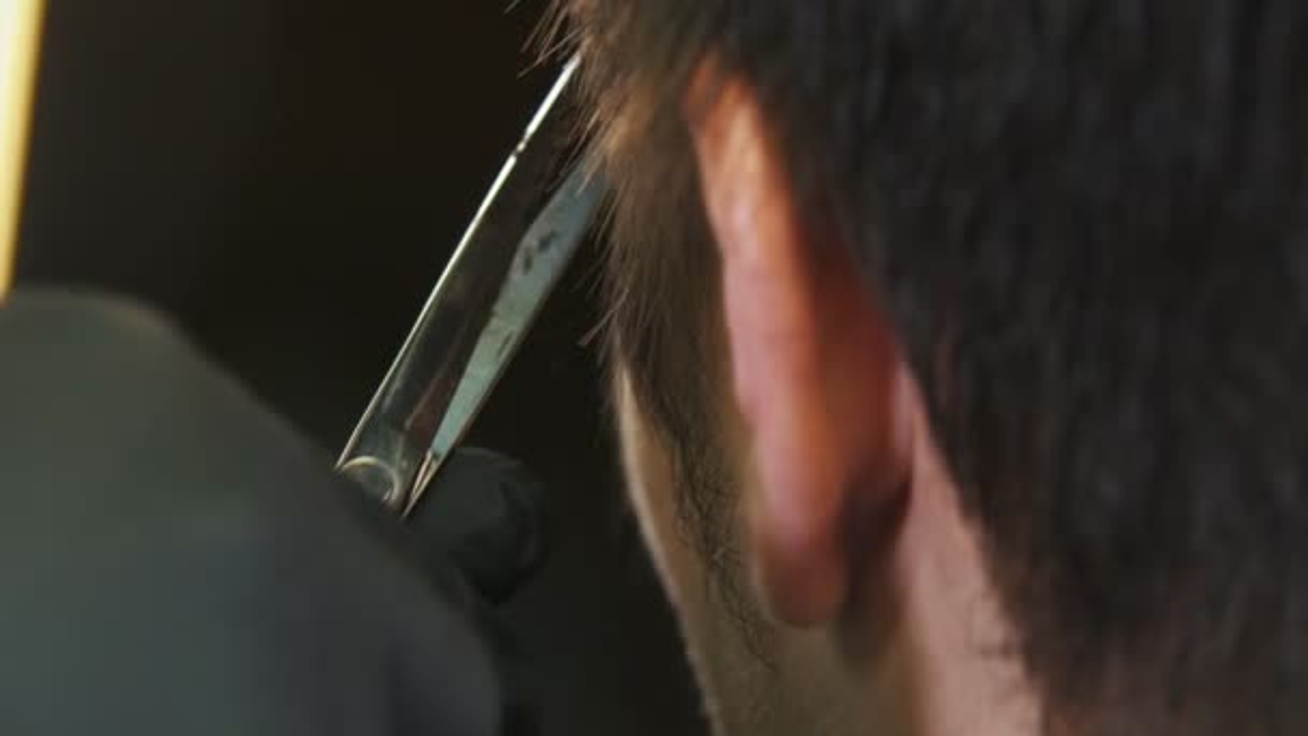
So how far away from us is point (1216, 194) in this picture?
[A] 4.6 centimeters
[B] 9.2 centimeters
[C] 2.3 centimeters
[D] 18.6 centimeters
[D]
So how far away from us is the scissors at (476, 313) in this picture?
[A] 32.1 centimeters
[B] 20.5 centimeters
[A]
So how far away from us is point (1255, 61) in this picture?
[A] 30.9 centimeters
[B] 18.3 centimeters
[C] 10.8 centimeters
[B]
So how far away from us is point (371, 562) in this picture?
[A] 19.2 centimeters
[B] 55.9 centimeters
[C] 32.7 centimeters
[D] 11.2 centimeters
[A]
